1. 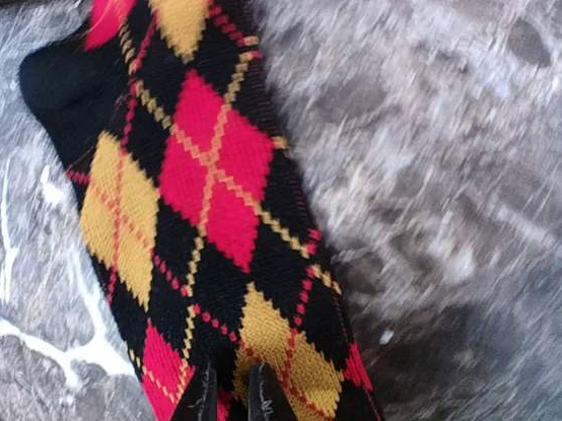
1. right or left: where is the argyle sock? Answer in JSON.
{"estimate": "left"}
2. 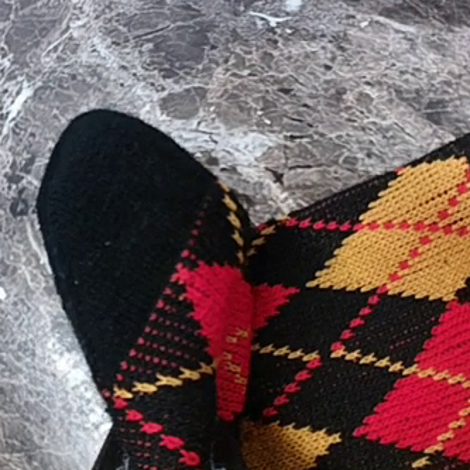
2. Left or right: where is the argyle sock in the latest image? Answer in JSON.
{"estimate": "right"}
